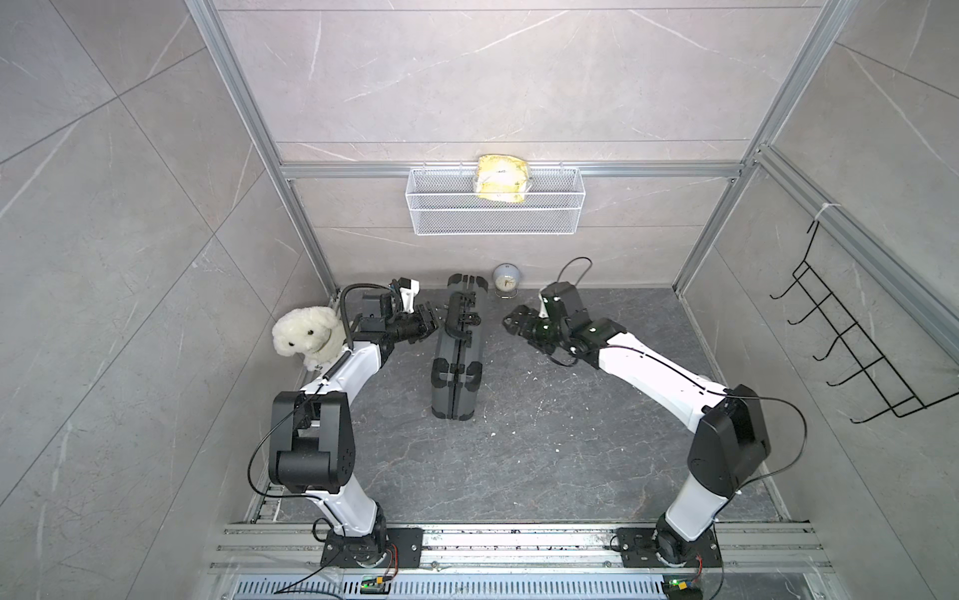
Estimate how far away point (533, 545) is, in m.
0.765
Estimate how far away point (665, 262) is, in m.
1.199
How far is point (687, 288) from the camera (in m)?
1.251
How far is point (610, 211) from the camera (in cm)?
104.9
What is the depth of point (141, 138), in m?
0.595
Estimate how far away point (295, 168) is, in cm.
93.3
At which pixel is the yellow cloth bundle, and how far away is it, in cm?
(500, 177), 87.1 cm
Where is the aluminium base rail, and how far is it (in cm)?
(241, 549), 76.6 cm
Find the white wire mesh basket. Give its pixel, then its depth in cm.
(438, 200), 91.8 cm
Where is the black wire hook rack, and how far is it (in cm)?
(902, 401), 59.3 cm
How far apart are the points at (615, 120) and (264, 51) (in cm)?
77.3
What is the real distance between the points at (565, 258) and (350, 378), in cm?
41.8
